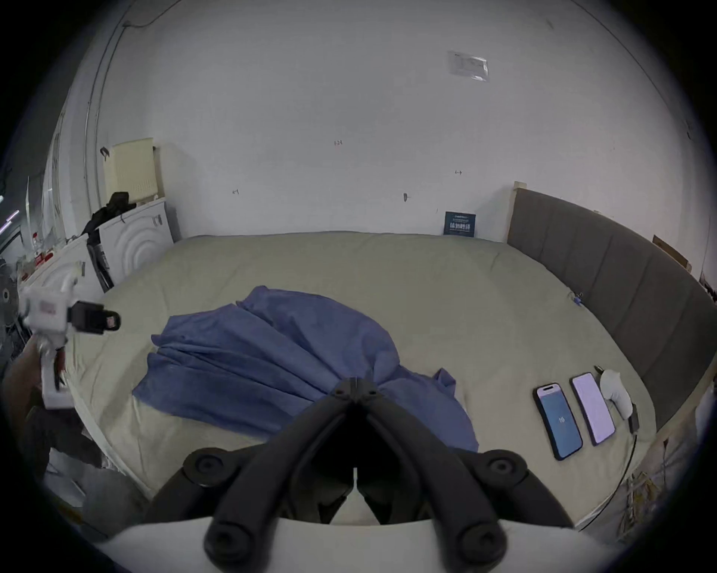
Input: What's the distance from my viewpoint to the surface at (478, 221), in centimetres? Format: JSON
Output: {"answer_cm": 101.4}
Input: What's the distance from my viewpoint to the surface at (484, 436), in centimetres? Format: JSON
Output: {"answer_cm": 22.5}
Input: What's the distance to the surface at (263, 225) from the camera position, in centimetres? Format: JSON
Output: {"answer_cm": 114.7}
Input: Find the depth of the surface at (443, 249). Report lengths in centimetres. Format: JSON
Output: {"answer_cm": 82.5}
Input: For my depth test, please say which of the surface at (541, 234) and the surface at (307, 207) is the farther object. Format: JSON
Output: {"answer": "surface at (307, 207)"}
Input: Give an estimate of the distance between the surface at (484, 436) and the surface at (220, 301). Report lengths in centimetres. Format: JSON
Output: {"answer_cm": 66.0}
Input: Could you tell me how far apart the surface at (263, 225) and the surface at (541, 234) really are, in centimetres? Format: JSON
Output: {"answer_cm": 141.7}
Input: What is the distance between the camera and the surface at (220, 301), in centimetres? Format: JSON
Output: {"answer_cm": 51.0}
